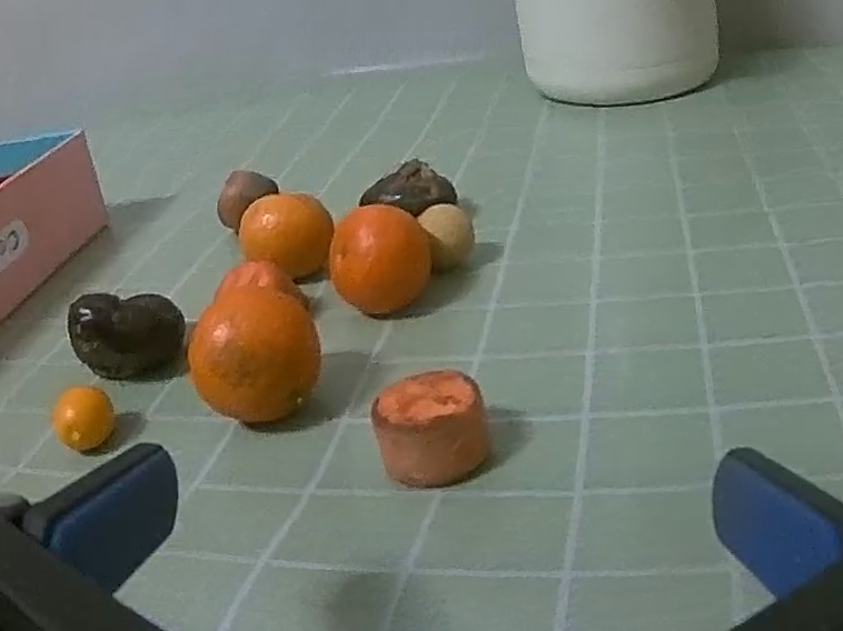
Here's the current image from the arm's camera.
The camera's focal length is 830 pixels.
The big orange at <255, 357> measures 4.0 centimeters across.
The z-distance from the camera to the carrot stub at <433, 427> is 20.5 centimeters.
Along the camera's viewing axis, the big orange at <255, 357> is 23.3 centimeters out.
The carrot stub at <433, 427> is roughly 2.9 centimeters across.
